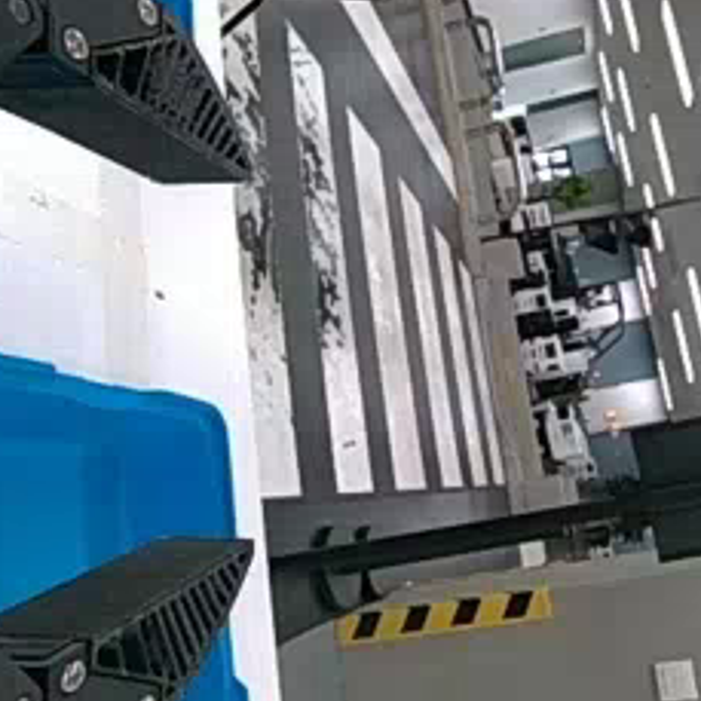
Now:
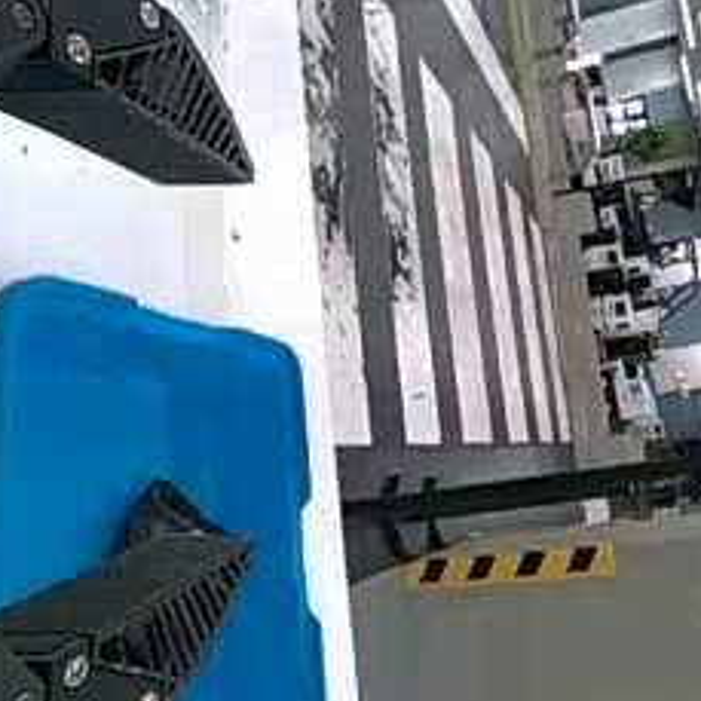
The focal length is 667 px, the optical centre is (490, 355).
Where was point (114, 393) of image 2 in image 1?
[31, 460]
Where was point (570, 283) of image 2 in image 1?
[501, 326]
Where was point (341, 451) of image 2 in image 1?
[268, 504]
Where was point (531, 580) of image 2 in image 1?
[467, 628]
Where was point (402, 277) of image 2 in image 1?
[331, 323]
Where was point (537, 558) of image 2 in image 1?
[473, 605]
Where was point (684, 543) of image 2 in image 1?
[617, 583]
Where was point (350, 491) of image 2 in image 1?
[278, 545]
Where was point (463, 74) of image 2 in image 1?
[391, 125]
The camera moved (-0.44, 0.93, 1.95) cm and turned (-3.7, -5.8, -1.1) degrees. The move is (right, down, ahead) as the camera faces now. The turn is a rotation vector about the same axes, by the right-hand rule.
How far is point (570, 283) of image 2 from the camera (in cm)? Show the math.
Same point in image 1: (501, 326)
Lens distortion: small
Corrected for the turn = (501, 326) rotated by (3.7, 5.8, 1.1) degrees = (570, 283)
Shift in x = 570 - 570 = 0 px, too small to triangulate
Depth ≈ 760.5 cm
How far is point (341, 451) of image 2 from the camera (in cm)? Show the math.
Same point in image 1: (268, 504)
Lens distortion: small
Corrected for the turn = (268, 504) rotated by (3.7, 5.8, 1.1) degrees = (341, 452)
Shift in y = 452 - 451 = 1 px, too small to triangulate
Depth ≈ 223.3 cm
